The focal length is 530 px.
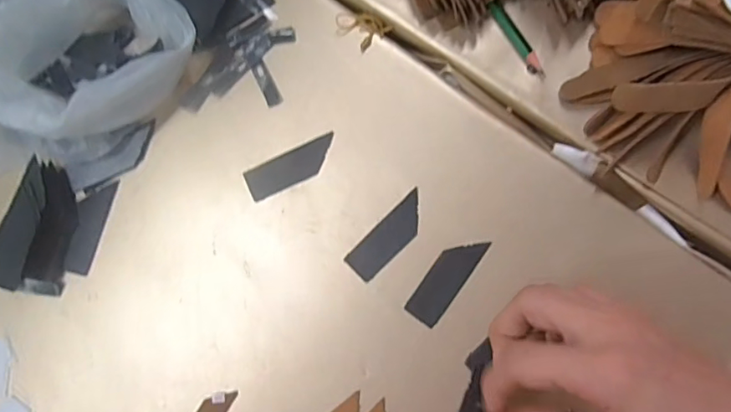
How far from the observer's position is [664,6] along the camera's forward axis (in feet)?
0.986

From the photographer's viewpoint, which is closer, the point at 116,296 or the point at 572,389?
the point at 572,389

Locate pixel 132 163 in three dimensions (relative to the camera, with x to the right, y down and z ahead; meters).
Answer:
(-0.159, -0.029, 0.369)

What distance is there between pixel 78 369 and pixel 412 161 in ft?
0.858

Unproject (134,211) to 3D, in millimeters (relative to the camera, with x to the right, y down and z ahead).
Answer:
(-157, 4, 366)

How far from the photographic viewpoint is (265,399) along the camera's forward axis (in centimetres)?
33.8

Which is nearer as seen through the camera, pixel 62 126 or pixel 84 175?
pixel 62 126

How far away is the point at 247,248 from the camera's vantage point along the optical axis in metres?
0.355

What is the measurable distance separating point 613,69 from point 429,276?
0.175m

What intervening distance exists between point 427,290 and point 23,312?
27.1 centimetres

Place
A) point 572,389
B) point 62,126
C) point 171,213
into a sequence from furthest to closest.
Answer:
point 171,213 > point 62,126 > point 572,389

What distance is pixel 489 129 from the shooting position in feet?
1.142

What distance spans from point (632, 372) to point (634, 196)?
0.156m

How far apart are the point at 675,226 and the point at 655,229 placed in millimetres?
12

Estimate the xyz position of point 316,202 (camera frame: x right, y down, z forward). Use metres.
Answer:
(-0.032, -0.002, 0.354)

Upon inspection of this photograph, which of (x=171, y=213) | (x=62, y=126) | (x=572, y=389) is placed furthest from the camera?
(x=171, y=213)

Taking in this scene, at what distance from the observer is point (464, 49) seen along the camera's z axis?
14.02 inches

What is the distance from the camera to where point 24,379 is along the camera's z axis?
359mm

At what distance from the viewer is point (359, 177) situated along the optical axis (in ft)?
1.161

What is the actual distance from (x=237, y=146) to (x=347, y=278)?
0.117 metres

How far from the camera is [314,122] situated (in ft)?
1.189

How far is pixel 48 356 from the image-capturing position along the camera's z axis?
0.360m

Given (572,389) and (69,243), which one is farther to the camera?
(69,243)
